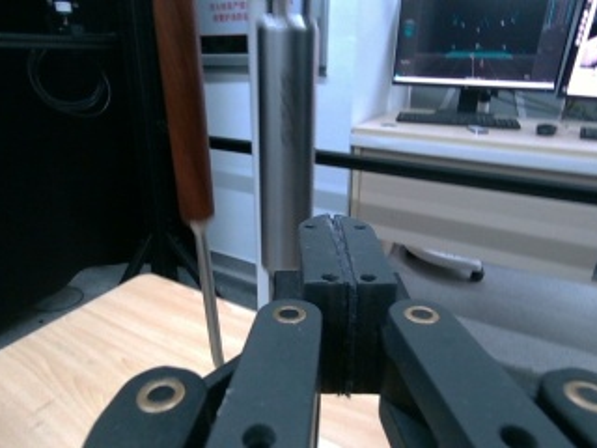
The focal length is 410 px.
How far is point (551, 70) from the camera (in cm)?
138.7
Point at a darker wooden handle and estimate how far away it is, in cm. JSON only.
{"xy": [181, 126], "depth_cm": 17.5}
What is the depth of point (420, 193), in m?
1.416
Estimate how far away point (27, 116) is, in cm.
132.7
